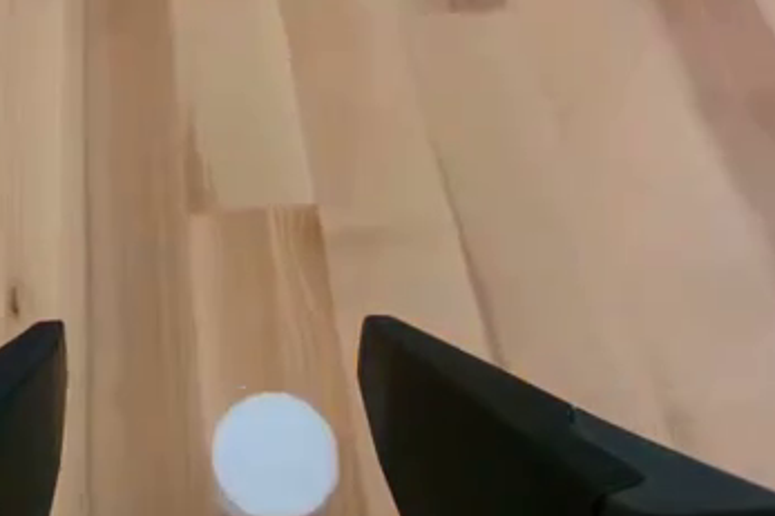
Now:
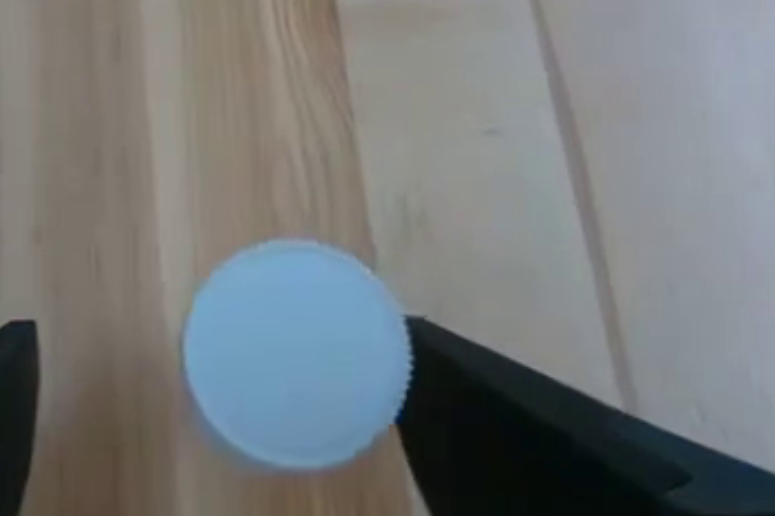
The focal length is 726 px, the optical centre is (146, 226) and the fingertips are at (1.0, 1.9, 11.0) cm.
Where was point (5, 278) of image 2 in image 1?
[96, 424]
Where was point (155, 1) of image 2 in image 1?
[197, 232]
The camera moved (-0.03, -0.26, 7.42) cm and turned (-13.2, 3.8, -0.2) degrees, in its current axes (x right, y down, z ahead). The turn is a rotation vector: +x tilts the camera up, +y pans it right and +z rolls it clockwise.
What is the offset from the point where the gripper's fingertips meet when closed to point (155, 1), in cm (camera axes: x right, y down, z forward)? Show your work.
In image 1: (197, 232)
Lens distortion: small
With the camera's turn undone = (197, 232) rotated by (13.2, -3.8, 0.2) degrees = (149, 62)
Shift in y = 62 - 1 = 61 px
Pixels from centre = 62 - 226 = -164 px
Depth = (focal length * move down - pixels from centre * move ahead) / shift = (726 * (-0.26) - (-164) * 7.42) / 61 = (-188.76 - (-1216.88)) / 61 = 1028.12 / 61 = 16.9 cm
Right of the camera = (x - centre x) * depth / focal length = (155 - 146) * 16.9 / 726 = 0.2 cm
Down from the camera = (y - centre y) * depth / focal length = (1 - 226) * 16.9 / 726 = -5.2 cm
From the fingertips = (right, down, depth) - fingertips = (0.2, -5.2, 16.9) - (1.0, 1.9, 11.0) = (-0.8, -7.1, 5.9) cm
Between the fingers? no
